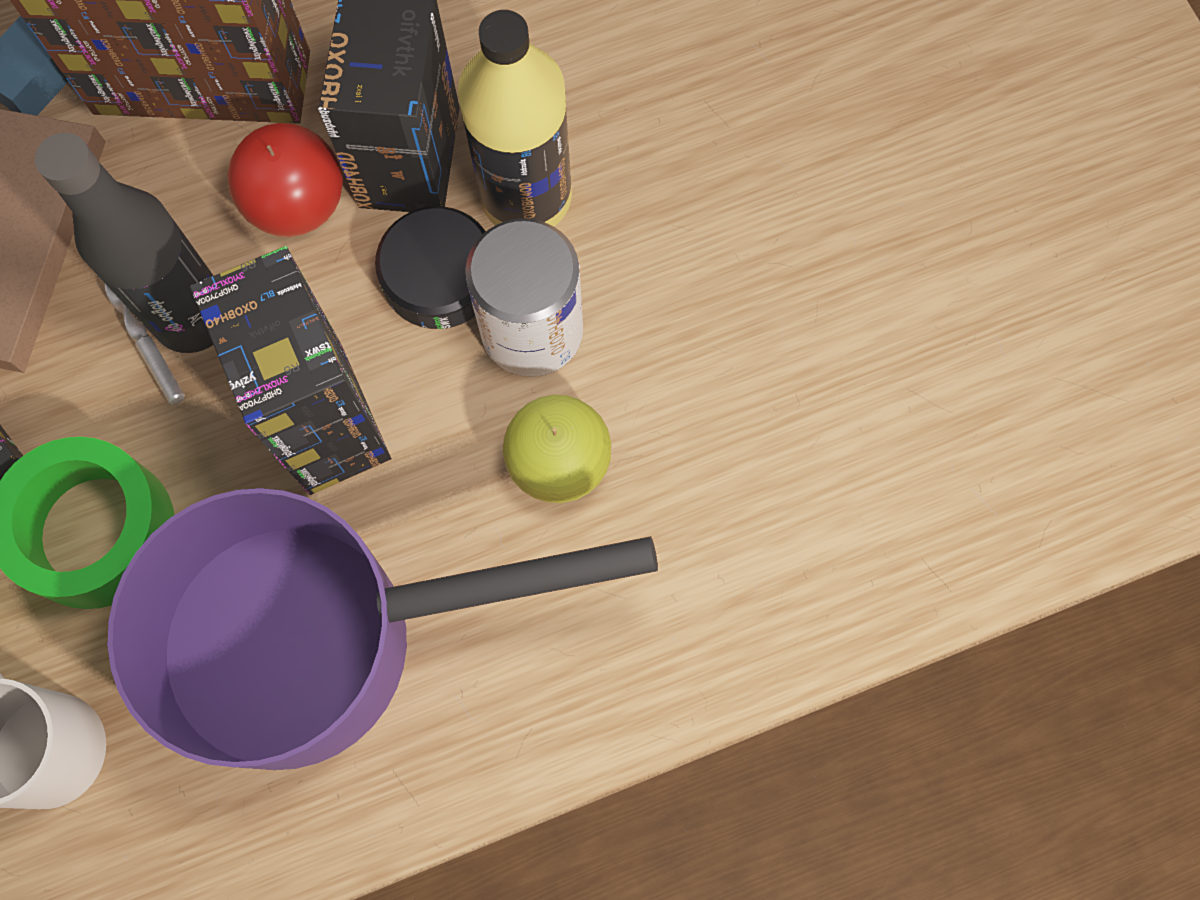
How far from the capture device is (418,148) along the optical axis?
34.29 inches

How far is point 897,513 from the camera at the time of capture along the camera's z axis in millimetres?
896

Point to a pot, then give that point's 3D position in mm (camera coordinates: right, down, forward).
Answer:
(289, 626), at (-211, 120, 874)

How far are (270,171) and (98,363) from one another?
0.192m

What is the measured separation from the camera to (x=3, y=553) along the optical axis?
84.6 cm

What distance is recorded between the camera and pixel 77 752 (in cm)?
81.1

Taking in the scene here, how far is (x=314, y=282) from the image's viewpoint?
3.120 feet

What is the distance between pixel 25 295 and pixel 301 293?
28.2 cm

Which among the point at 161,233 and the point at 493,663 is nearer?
the point at 161,233

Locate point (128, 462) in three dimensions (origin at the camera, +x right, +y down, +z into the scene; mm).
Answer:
(-316, 8, 863)

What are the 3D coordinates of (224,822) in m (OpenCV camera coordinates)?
(-0.245, 0.243, 0.842)

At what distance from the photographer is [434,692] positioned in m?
0.865

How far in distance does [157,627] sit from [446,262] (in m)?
0.317

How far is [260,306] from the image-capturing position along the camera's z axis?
0.765m

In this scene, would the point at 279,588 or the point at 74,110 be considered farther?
the point at 74,110

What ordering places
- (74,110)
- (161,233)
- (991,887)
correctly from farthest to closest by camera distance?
1. (991,887)
2. (74,110)
3. (161,233)

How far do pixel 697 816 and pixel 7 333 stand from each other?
3.748 ft

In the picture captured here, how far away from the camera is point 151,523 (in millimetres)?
854

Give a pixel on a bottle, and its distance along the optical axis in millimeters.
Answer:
[516, 124], 817 millimeters
